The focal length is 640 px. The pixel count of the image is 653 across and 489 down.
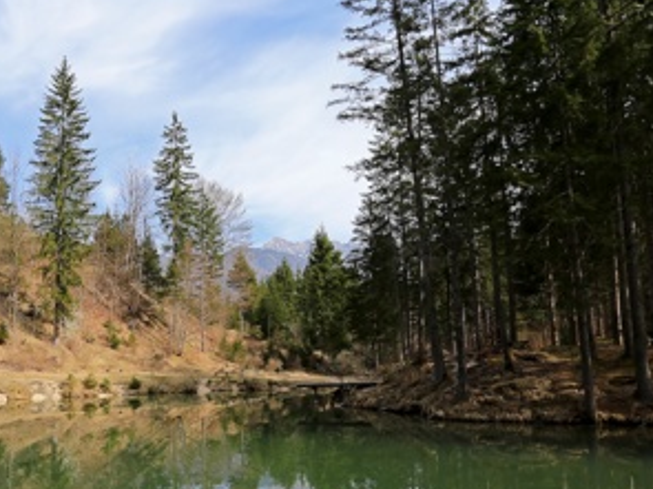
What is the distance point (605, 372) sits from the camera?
70.6ft

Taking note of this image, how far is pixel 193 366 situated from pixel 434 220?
29.0 meters

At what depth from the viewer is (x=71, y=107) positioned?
45.9 meters

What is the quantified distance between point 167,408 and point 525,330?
23909 mm

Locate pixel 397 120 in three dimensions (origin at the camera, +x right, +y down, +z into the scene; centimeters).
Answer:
(240, -443, 2436)

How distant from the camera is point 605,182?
19.2 metres

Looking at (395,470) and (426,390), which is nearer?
(395,470)

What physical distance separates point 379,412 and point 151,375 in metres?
19.1

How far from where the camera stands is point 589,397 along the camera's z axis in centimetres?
1898

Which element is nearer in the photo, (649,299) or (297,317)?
(649,299)

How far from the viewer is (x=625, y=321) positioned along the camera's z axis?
23.6 m

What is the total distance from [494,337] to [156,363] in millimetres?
23175

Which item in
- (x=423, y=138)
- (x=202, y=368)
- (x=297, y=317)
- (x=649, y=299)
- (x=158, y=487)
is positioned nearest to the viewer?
(x=158, y=487)

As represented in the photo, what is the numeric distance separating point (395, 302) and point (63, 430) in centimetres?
2364

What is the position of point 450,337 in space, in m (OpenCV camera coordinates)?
(7.23, 5.73, 40.02)

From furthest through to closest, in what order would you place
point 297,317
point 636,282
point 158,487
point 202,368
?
point 297,317
point 202,368
point 636,282
point 158,487

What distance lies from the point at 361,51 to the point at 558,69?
7.05 metres

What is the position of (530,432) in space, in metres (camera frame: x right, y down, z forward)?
(5.48, 5.24, 18.43)

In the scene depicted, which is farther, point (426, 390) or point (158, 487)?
point (426, 390)

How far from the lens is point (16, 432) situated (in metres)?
19.9

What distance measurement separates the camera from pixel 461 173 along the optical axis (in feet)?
77.8

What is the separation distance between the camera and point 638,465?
1342cm

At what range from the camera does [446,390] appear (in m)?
23.5
